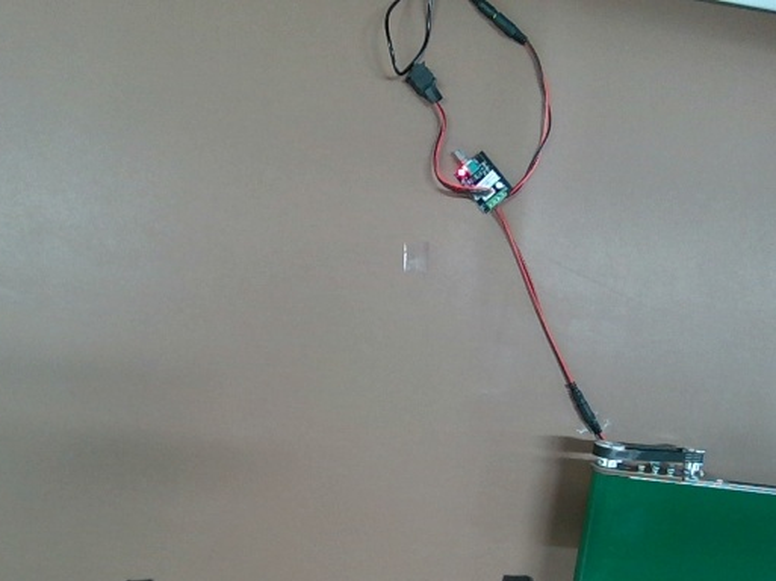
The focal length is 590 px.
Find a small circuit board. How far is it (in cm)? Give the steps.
Location: (477, 173)
Edges: (457, 150), (499, 202)
Apparent size = √((499 − 457)² + (202 − 150)²) = 67 px
Physical size ≈ 6.4 cm
Distance = focal length × physical size ÷ apparent size = 590 × 6.4 ÷ 67 = 56.4 cm
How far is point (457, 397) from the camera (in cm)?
59.3
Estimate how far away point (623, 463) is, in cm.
54.3
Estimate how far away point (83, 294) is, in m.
0.564
